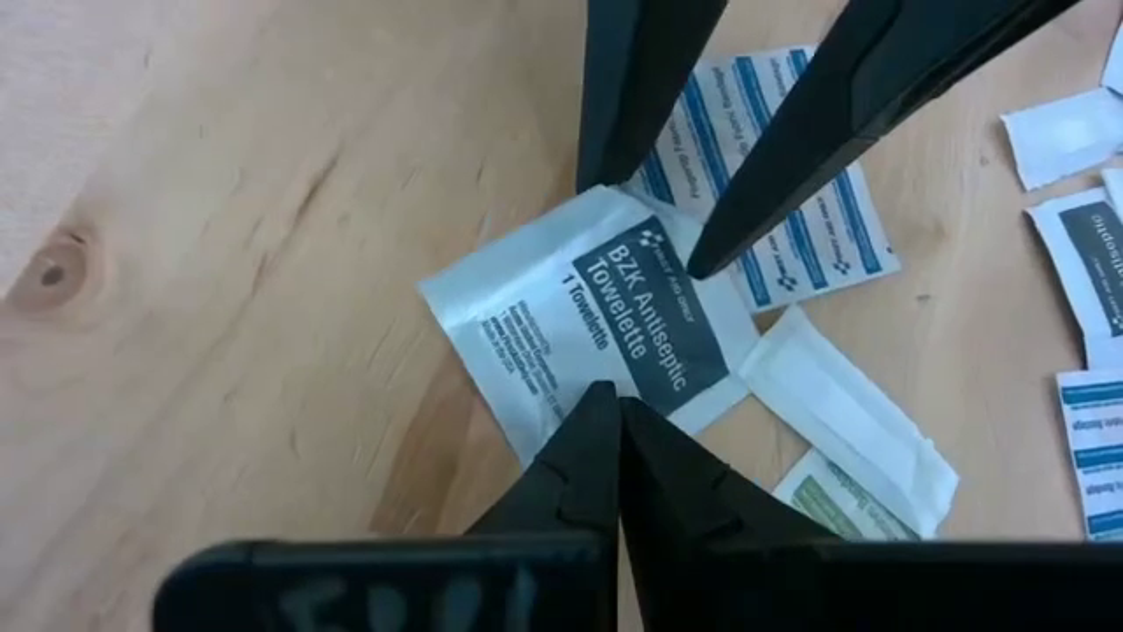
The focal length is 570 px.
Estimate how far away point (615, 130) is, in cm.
8.6
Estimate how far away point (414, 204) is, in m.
0.08
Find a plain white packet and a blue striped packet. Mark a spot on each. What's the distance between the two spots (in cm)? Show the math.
Plain white packet: pixel (1065, 132), depth ≈ 11.2 cm
Blue striped packet: pixel (1090, 387), depth ≈ 10.7 cm
Difference in the image plane ≈ 5.0 cm
Depth difference = 11.2 - 10.7 = 0.5 cm
Distance = √(difference in the image plane² + depth difference²) = √(5.0² + 0.5²) = 5.0 cm
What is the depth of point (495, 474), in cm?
7.7
